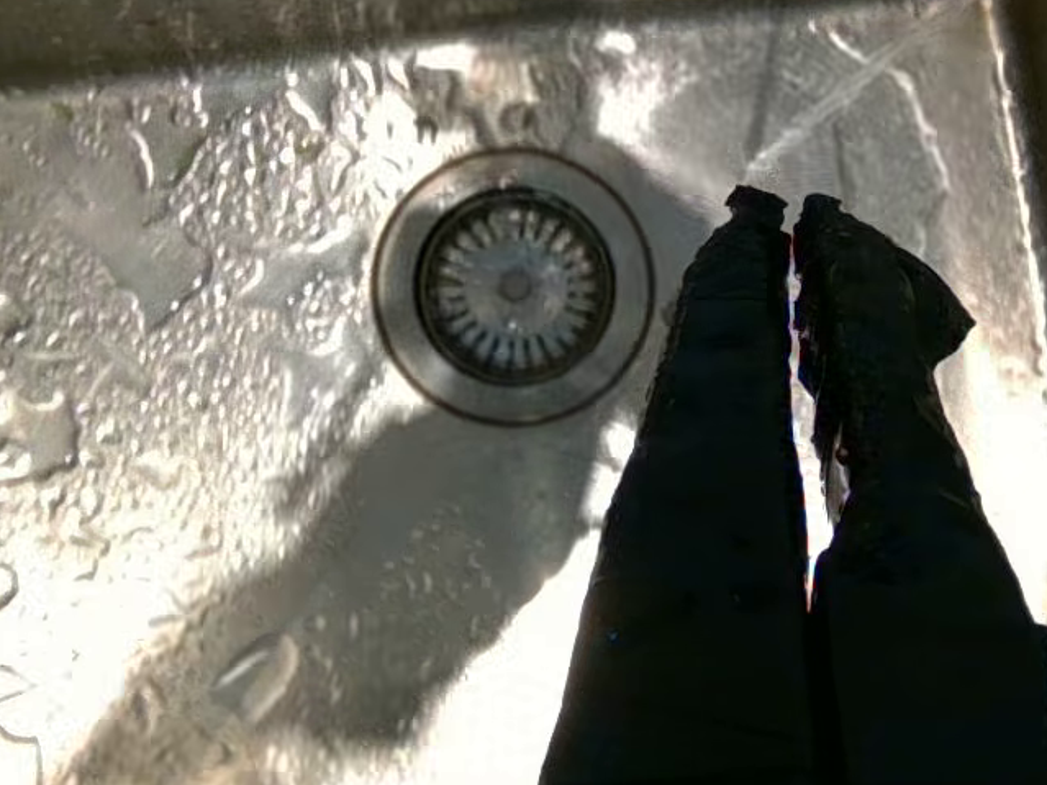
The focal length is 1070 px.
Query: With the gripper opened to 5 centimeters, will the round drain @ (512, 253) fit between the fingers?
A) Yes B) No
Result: B
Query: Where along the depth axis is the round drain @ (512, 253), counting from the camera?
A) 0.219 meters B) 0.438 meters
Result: B
